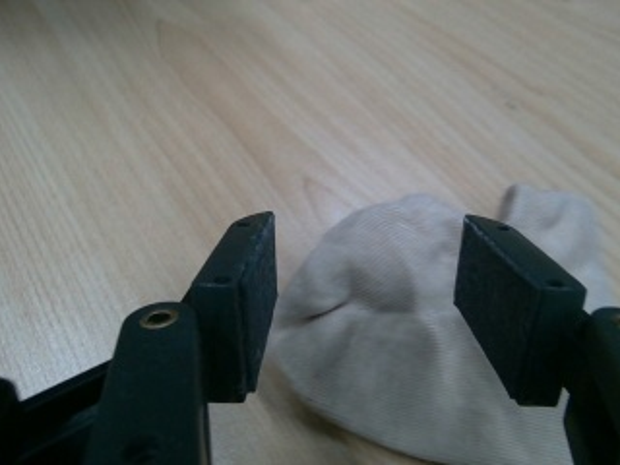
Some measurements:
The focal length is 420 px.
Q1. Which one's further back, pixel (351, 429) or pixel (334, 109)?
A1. It would be pixel (334, 109).

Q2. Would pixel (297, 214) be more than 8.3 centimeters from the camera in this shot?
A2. yes

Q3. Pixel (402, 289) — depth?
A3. About 11.8 centimeters.

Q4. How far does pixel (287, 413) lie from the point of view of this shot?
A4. Maybe 11.6 centimeters.

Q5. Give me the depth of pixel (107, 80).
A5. Looks like 19.0 centimeters.

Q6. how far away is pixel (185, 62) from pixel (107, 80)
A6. I get 3.5 centimeters.

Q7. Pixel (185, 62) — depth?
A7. Around 19.9 centimeters.

